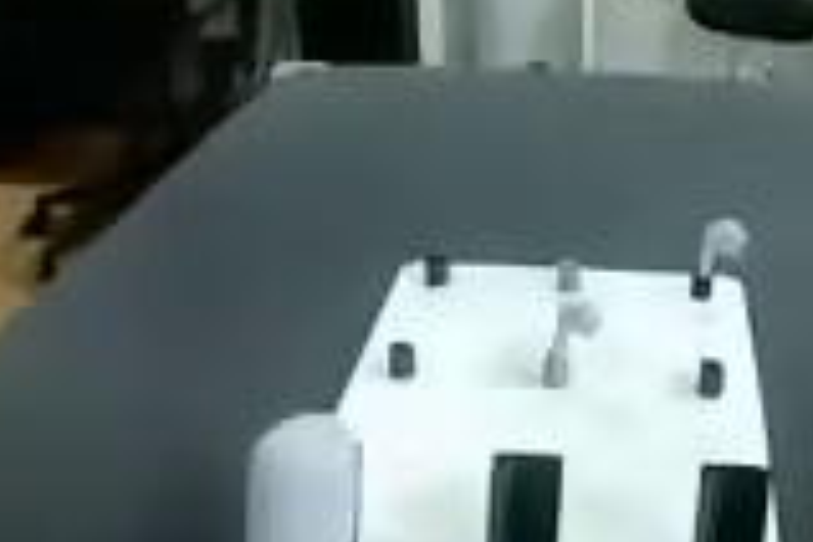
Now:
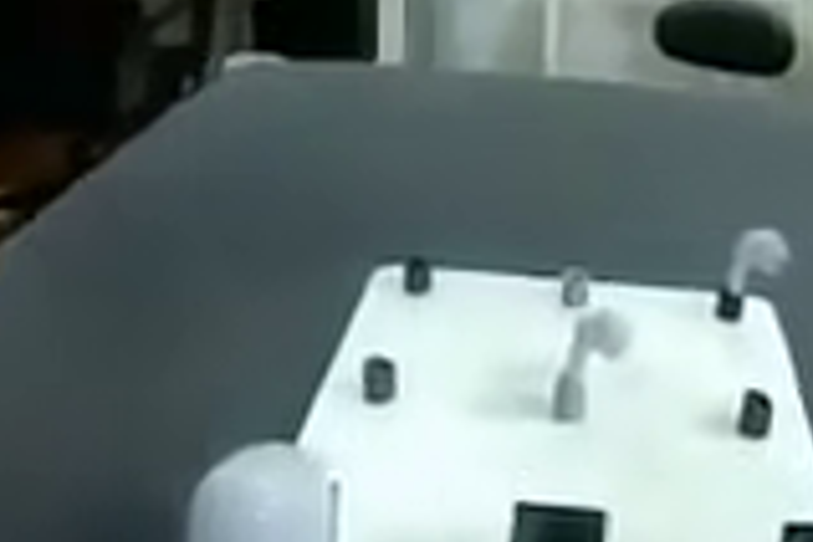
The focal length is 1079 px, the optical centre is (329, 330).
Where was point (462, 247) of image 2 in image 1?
[478, 243]
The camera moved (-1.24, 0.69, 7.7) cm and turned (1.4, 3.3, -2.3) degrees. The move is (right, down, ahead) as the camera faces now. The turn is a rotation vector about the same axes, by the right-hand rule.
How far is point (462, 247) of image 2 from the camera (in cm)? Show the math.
In image 1: (478, 243)
Lens distortion: small
With the camera's turn undone = (478, 243) rotated by (-1.4, -3.3, 2.3) degrees = (418, 275)
Parallax in x = 418 − 462 = -44 px
Pixels from centre = 418 − 329 = 89 px
Depth = (focal length × move right − pixels from centre × move ahead) ÷ parallax = (1079 × (-1.24) − 89 × 7.7) ÷ (-44) = (-1337.96 − 685.3) ÷ (-44) = -2023.26 ÷ (-44) = 46.0 cm
